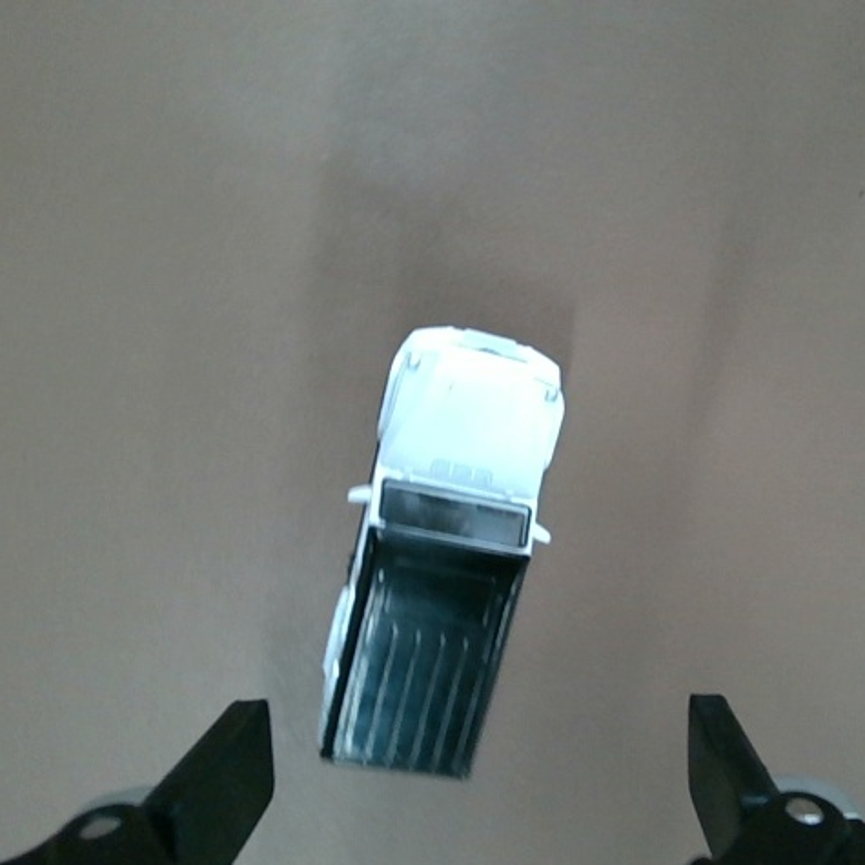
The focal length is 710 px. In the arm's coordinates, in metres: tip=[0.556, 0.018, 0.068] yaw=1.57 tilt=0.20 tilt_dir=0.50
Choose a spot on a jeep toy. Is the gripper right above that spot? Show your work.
Jeep toy: pixel (450, 565)
Where the gripper would land: (479, 640)
Error right in the image ≈ -0.006 m
Error up in the image ≈ 0.023 m
Image right, in the arm's axes = (cos(yaw), sin(yaw)) = (cos(1.57), sin(1.57)) = (0.001, 1.000)
Image up, in the arm's axes = (-sin(yaw), cos(yaw)) = (-1.000, 0.001)
Move = error right × image right + error up × image up = -0.006 × (0.001, 1.000) + 0.023 × (-1.000, 0.001) = (-0.023, -0.006) m
New position = tip + move = (0.556, 0.018) + (-0.023, -0.006) = (0.533, 0.012) m
Length of the move = √((-0.023)² + (-0.006)²) = 0.024 m
Lined up (within 0.02 m)? 0.024 ≥ 0.02, so no
